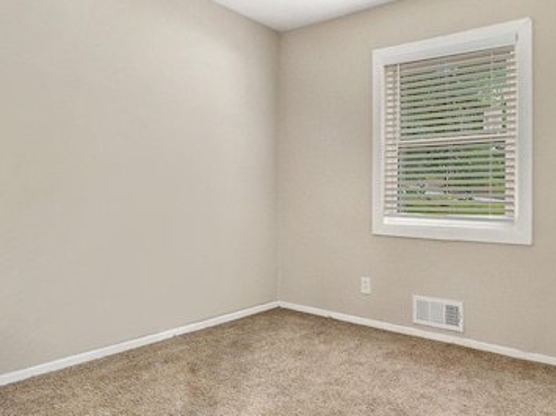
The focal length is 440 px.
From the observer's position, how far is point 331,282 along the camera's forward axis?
12.4ft

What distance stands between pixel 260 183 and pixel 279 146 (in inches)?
16.2

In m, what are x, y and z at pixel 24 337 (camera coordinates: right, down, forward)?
(-1.39, 0.71, 2.61)

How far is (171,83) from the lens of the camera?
10.7ft

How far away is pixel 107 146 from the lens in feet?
9.58

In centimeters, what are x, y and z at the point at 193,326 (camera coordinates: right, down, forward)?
(-62, 89, 346)

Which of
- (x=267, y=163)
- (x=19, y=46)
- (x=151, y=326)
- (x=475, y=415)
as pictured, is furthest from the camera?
(x=267, y=163)

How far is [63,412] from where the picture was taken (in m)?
2.24

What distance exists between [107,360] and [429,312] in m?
2.19

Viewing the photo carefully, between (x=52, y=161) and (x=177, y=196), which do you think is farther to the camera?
(x=177, y=196)

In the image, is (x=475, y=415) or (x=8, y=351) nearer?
(x=475, y=415)

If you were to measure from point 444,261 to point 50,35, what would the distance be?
9.56 feet

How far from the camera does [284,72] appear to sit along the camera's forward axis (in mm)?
4048

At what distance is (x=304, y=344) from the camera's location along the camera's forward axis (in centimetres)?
312

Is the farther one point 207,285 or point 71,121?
point 207,285

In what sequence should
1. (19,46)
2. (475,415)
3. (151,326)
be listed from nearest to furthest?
(475,415) < (19,46) < (151,326)

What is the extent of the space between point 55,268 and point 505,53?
10.4 feet

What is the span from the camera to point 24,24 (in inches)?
99.5

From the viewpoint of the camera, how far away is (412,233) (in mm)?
3247

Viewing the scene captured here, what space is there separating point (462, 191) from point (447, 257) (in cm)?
49

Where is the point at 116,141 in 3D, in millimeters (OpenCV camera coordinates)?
(-1042, -443, 2963)

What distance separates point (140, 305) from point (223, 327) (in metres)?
0.71

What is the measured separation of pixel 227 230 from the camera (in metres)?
3.70
